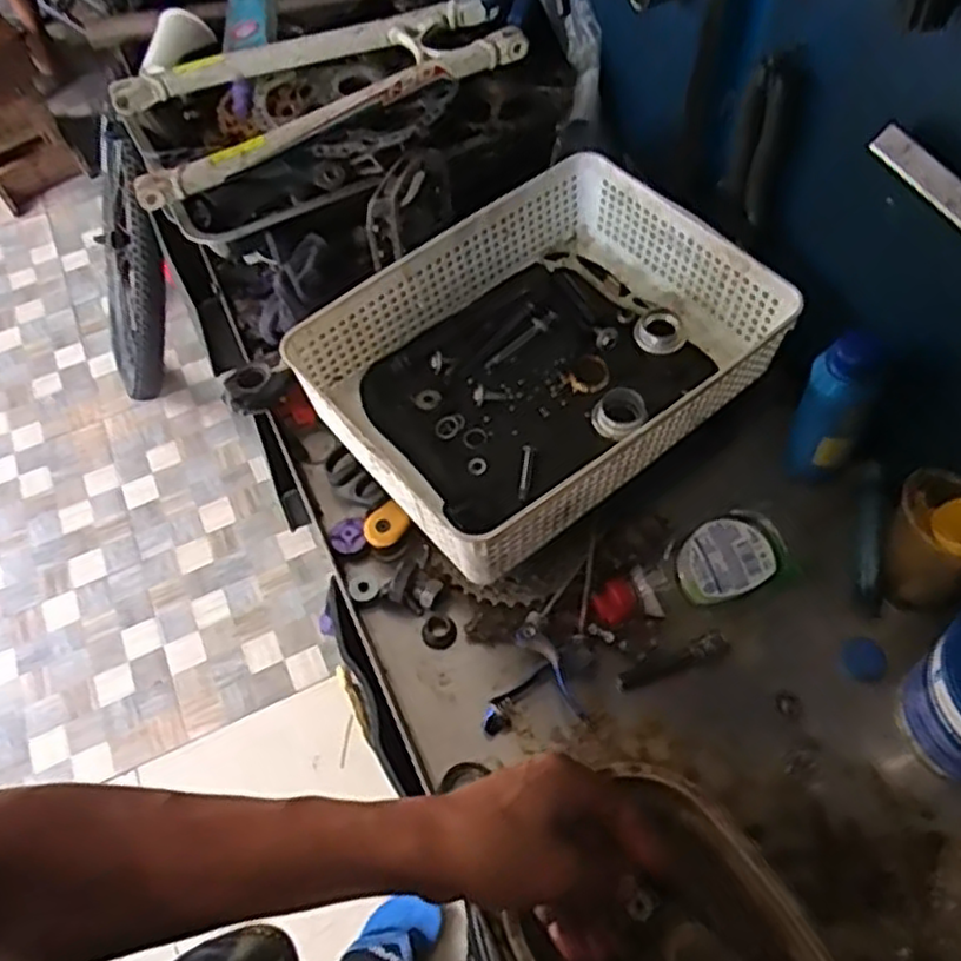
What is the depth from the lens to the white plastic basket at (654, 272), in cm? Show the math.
Opposite edges: (375, 482), (711, 228)
Real span parallel to the image plane ≈ 33.7 cm
Span in pixels = √((711 - 375)² + (482 - 228)²) = 421 px
Focal length ≈ 820 px
Distance from the camera = focal length · real span / span in pixels = 820 · 33.7 / 421 = 65.6 cm
